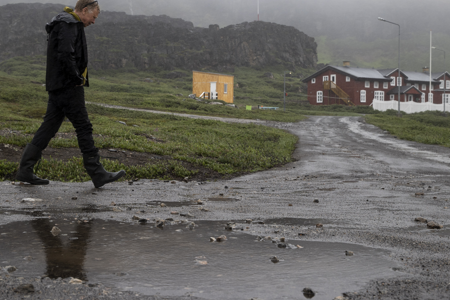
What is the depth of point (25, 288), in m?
2.34
